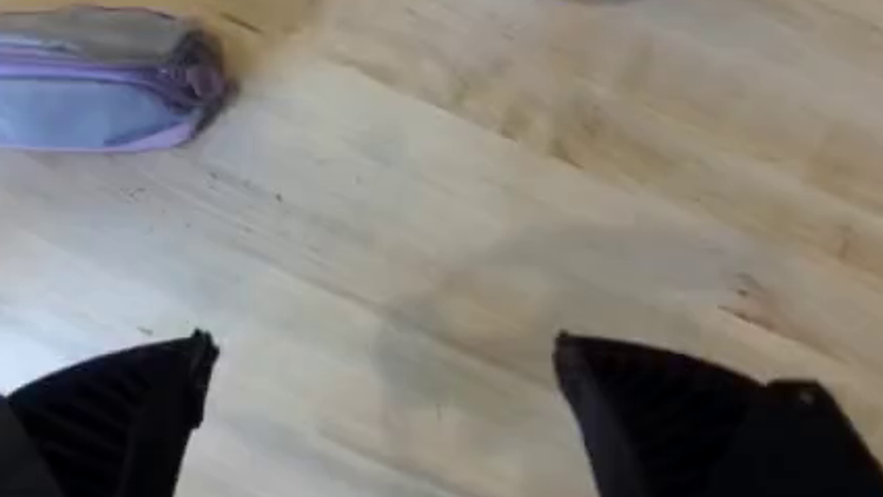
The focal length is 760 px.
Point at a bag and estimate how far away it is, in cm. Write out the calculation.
Pixel: (75, 77)
Opposite edges: (20, 13), (20, 148)
Apparent span = 148 - 13 = 135 px
Real span ~ 7.7 cm
Distance from the camera = focal length * real span / apparent span = 760 * 7.7 / 135 = 43.3 cm
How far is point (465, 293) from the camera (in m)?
0.489
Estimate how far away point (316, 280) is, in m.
0.498
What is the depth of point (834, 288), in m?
0.468
